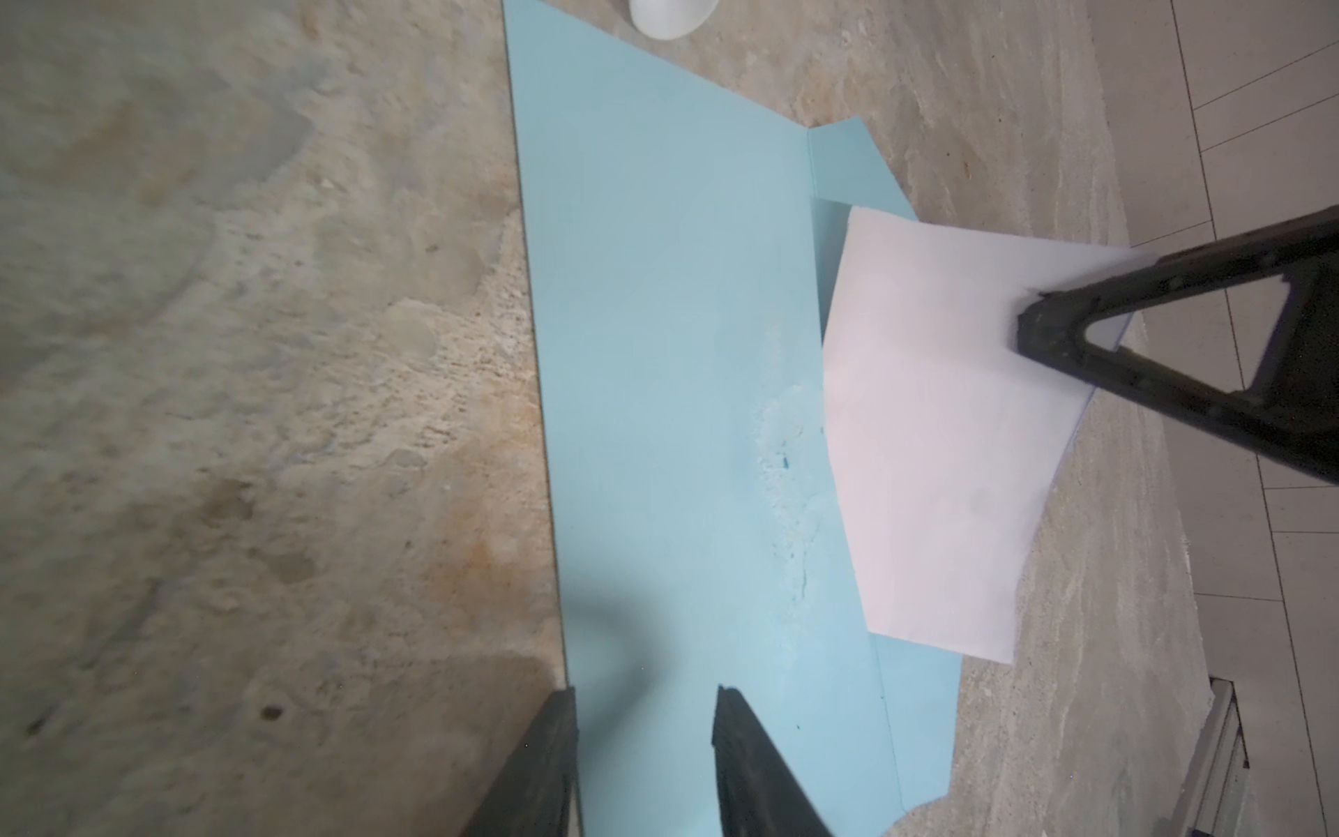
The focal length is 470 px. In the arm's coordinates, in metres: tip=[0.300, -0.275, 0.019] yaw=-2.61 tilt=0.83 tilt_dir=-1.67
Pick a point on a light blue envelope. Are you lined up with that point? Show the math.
Light blue envelope: pixel (685, 196)
Spot straight below the gripper: (611, 698)
Offset right in the picture ≈ 0.020 m
Offset up in the picture ≈ 0.122 m
Picture right, in the arm's axes = (cos(yaw), sin(yaw)) = (cos(-2.61), sin(-2.61)) = (-0.862, -0.507)
Picture up, in the arm's axes = (-sin(yaw), cos(yaw)) = (0.507, -0.862)
Move = offset right · picture right + offset up · picture up = 0.020 · (-0.862, -0.507) + 0.122 · (0.507, -0.862) = (0.045, -0.115) m
Goal = tip + move = (0.300, -0.275) + (0.045, -0.115) = (0.345, -0.390) m
Distance to move = √(0.045² + (-0.115)²) = 0.123 m
Lined up (within 0.02 m)? 0.123 ≥ 0.02, so no
